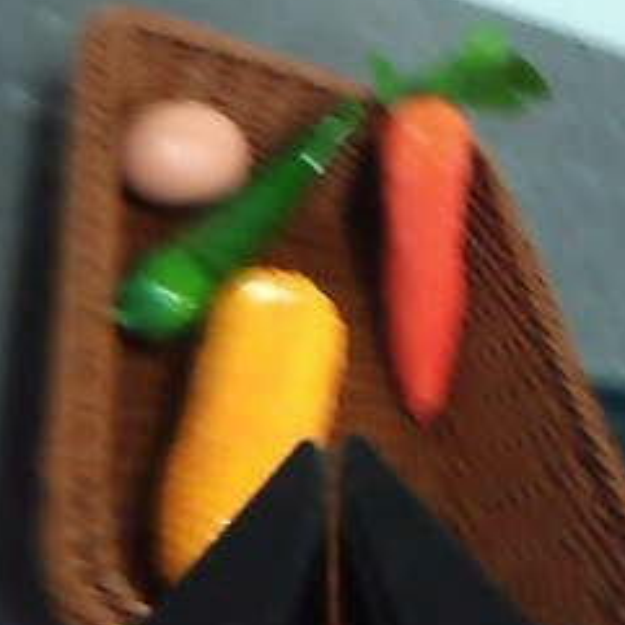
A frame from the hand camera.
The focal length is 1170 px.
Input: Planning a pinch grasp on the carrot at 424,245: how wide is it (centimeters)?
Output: Approximately 3.4 cm.
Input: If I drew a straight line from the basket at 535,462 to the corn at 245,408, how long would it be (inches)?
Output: Around 4.7 in.
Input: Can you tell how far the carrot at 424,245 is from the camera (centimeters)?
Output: 48.0 cm from the camera.
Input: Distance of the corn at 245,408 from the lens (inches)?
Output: That's 14.0 in.
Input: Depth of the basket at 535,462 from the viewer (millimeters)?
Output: About 418 mm from the camera.
